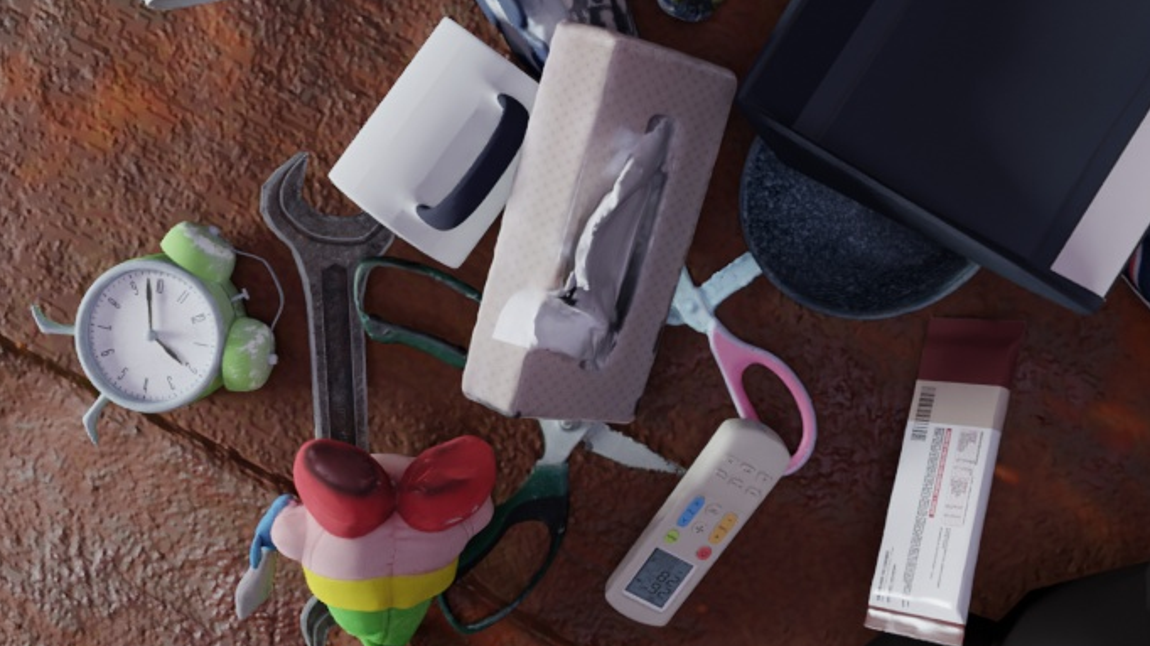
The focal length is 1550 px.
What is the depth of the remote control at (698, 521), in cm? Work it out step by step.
Edge pixels: (769, 429), (621, 614)
Actual size parallel to the image plane ≈ 12.0 cm
Size in the image = sqrt((769 - 621)^2 + (614 - 429)^2) = 237 px
Depth = focal length * actual size / size in the image = 1550 * 12.0 / 237 = 78.5 cm
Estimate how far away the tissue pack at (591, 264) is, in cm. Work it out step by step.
Edge pixels: (650, 43), (540, 420)
Actual size parallel to the image plane ≈ 18.1 cm
Size in the image = sqrt((650 - 540)^2 + (420 - 43)^2) = 393 px
Depth = focal length * actual size / size in the image = 1550 * 18.1 / 393 = 71.4 cm
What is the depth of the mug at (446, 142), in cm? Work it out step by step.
Edge pixels: (510, 61), (386, 228)
Actual size parallel to the image plane ≈ 10.0 cm
Size in the image = sqrt((510 - 386)^2 + (228 - 61)^2) = 208 px
Depth = focal length * actual size / size in the image = 1550 * 10.0 / 208 = 74.5 cm
